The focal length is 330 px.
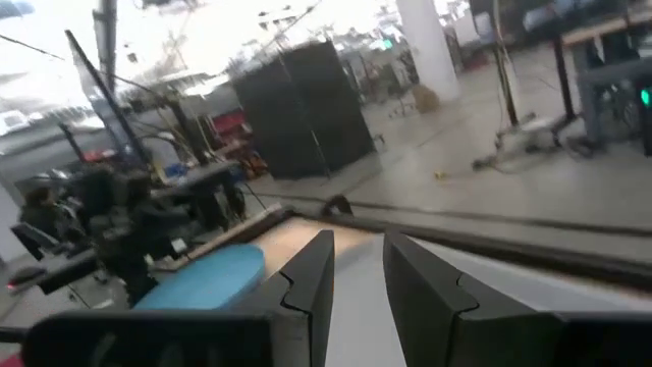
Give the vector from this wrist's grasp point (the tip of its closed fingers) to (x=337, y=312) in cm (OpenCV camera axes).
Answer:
(0.2, 14.1, 30.9)

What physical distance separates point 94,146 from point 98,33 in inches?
51.67

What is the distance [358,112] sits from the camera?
4494 millimetres

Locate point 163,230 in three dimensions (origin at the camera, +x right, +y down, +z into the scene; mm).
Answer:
(-271, 73, 543)

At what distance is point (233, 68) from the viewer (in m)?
4.506

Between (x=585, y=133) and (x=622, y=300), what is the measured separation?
3379 mm

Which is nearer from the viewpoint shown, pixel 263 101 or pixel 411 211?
pixel 411 211

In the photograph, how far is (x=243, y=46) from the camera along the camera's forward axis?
4.473 meters

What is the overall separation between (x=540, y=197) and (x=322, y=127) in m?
2.699

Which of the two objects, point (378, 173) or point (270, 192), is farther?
point (270, 192)

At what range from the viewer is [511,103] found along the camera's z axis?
356.2 centimetres

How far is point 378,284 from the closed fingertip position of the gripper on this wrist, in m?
0.356

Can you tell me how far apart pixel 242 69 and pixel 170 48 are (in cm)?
91.8

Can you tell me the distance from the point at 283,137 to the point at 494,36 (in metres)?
2.800

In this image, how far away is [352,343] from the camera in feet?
1.183

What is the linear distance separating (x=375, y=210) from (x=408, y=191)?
0.437m

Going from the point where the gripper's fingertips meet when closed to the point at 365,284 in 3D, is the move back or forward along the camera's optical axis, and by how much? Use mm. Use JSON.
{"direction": "forward", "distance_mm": 343}

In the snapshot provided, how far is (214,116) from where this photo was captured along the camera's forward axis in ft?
14.989

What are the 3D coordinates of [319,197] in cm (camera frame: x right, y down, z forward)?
(-10.0, 12.4, 390.3)

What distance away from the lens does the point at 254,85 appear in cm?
449.3

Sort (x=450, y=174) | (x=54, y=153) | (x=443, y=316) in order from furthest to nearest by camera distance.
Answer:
(x=54, y=153) > (x=450, y=174) > (x=443, y=316)

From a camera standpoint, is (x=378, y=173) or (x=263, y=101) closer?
(x=378, y=173)

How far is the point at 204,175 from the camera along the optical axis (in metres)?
1.282

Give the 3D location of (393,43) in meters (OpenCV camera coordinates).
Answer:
(0.939, -2.044, 4.706)

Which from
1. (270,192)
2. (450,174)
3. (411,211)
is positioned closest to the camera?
(411,211)

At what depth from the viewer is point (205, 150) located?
1.691 meters

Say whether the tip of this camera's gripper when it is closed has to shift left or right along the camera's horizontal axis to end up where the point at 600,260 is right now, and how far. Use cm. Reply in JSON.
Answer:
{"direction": "right", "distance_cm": 26.3}
